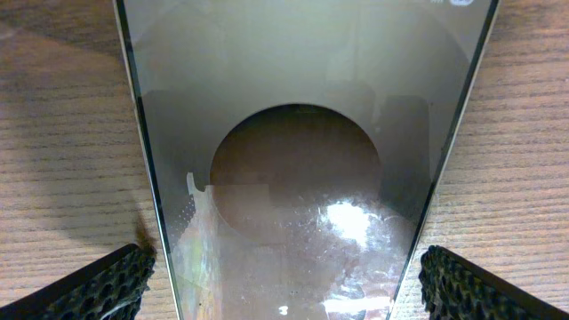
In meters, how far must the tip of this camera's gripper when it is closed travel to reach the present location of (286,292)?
0.019

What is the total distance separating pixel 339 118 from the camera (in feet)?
0.252

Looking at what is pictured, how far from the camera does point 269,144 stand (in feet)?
0.260

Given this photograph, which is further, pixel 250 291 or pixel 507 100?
pixel 250 291

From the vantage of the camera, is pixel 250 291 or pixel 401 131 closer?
pixel 401 131

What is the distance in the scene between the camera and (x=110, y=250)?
0.096m

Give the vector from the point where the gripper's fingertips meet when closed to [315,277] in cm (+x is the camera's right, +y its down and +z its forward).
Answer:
(1.1, 0.9, 0.8)

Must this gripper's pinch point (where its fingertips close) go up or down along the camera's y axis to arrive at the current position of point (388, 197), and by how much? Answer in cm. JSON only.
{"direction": "up", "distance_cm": 2.2}

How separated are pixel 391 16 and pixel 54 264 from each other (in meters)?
0.128

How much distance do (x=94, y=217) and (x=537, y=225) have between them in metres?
0.150

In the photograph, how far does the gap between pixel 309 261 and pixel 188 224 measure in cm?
4.3

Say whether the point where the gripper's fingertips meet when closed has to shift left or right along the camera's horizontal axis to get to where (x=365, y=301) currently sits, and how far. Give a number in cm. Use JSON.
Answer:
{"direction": "right", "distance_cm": 3.2}

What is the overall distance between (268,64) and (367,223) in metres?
0.059

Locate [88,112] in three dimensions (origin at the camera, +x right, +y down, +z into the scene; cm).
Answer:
(-5.2, -1.2, 7.5)

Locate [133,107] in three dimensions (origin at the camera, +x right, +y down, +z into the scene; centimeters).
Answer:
(-4.0, -1.4, 7.5)

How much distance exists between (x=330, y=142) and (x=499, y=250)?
8.2cm

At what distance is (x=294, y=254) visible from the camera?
0.098 meters

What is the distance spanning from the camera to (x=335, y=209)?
9.0 centimetres

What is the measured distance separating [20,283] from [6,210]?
33 millimetres

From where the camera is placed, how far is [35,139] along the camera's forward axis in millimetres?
77

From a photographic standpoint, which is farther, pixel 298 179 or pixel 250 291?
pixel 250 291

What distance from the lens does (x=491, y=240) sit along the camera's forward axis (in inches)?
4.10

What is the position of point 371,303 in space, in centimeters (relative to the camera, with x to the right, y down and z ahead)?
(3.3, 5.6, 11.2)

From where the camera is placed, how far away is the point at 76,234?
9.3cm

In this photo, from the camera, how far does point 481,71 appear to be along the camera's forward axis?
0.075 m
